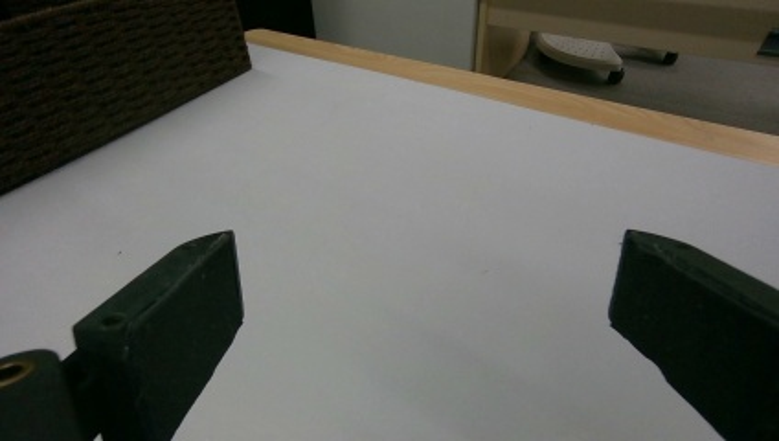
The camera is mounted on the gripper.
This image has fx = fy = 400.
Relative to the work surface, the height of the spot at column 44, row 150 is 2.2 cm.
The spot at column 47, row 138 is 3.1 cm above the work surface.
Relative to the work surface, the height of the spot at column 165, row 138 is 0.0 cm.
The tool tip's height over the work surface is 12.8 cm.
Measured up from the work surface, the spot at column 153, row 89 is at 3.1 cm.
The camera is 21.1 cm above the work surface.
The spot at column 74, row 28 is 10.5 cm above the work surface.
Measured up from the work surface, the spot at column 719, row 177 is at 0.0 cm.
